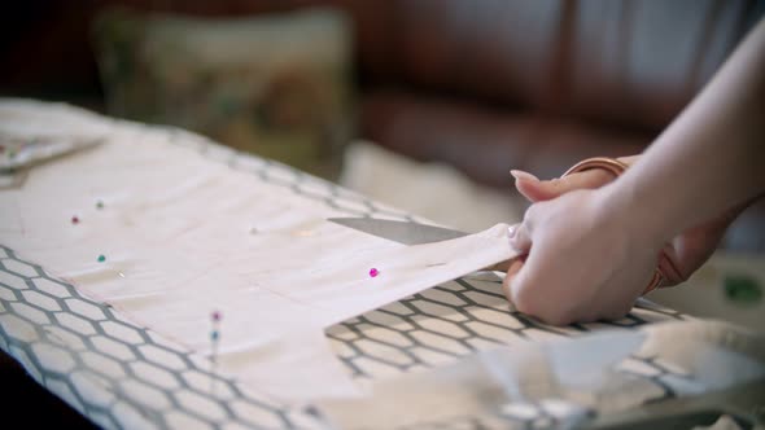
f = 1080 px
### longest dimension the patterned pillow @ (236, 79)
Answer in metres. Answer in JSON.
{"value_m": 0.43}

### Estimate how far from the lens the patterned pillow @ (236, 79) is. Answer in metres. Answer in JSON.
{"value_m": 1.80}

